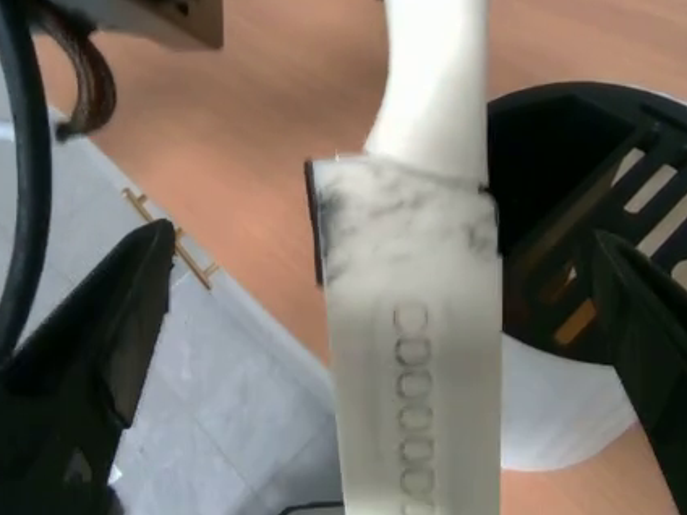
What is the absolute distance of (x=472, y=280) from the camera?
0.13 m

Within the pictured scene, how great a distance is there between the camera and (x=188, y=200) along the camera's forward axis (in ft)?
1.72

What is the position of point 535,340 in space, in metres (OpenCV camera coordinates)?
(0.071, 0.031, 0.198)

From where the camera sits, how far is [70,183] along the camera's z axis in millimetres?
1047

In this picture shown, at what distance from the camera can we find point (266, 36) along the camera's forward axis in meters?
0.65

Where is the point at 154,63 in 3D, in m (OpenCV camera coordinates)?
(-0.237, -0.243, 0.653)

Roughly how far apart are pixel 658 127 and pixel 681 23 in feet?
1.43

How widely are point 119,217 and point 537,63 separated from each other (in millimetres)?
952

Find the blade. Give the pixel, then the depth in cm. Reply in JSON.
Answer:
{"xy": [413, 334], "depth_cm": 12.5}

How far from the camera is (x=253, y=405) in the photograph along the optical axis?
4.179ft

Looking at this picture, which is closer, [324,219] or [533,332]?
[324,219]

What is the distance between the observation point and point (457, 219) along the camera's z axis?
126mm

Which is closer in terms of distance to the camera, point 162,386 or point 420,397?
point 420,397

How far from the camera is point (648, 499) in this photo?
339 millimetres

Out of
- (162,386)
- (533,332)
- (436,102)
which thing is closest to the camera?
(436,102)

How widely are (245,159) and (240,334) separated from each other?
898mm

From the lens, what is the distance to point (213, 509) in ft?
3.87
